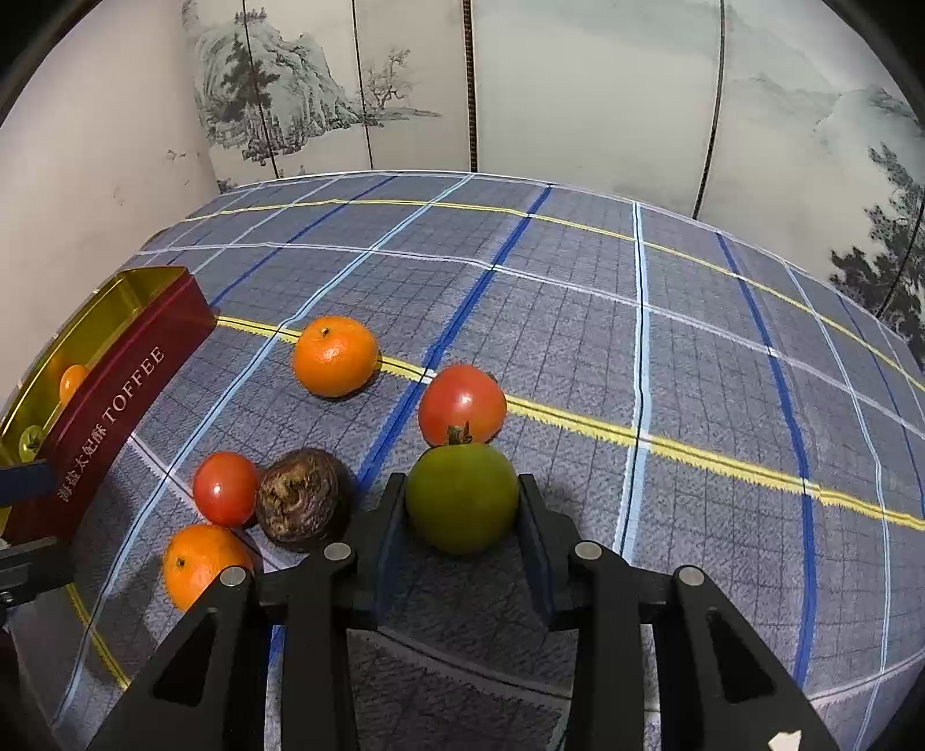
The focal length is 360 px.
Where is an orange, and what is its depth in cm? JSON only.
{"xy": [335, 356], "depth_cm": 14.3}
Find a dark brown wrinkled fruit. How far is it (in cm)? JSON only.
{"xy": [306, 489], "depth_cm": 10.6}
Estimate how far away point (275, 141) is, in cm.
96.9
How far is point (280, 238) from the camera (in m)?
0.300
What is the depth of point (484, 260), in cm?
23.6
